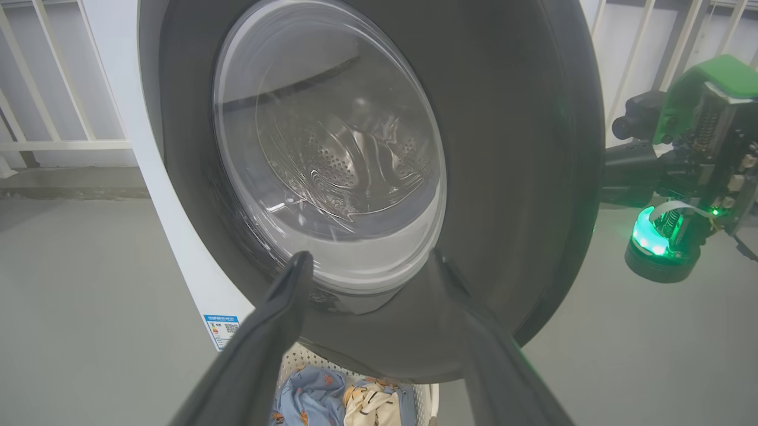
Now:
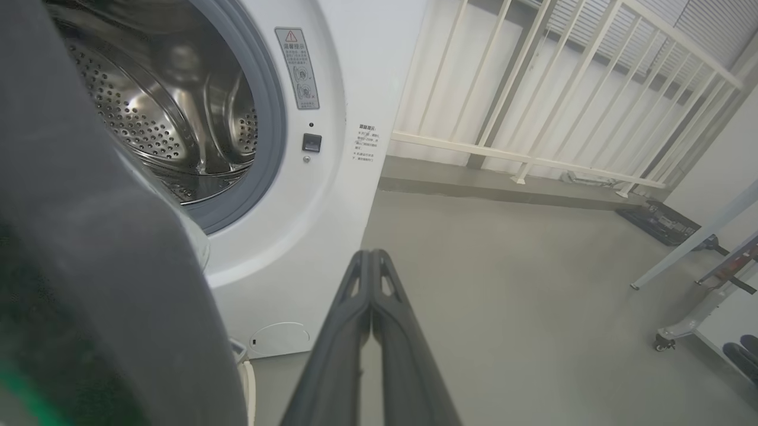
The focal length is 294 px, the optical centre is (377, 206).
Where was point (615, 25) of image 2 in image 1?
out of view
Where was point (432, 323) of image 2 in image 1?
[610, 349]
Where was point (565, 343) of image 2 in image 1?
out of view
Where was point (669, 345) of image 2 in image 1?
out of view
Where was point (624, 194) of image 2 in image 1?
out of view
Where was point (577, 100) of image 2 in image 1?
out of view
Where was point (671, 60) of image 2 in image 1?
out of view
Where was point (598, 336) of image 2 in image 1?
out of view
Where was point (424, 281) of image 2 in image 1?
[593, 302]
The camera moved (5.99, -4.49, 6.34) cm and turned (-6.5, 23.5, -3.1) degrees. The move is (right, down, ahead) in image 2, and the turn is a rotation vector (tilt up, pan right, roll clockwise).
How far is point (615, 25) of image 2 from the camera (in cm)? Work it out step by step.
Match in image 1: out of view, so can't triangulate
Depth ≈ 119.2 cm
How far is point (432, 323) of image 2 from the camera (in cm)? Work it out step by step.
Match in image 1: (610, 349)
Lens distortion: too large to triangulate
Depth ≈ 72.2 cm
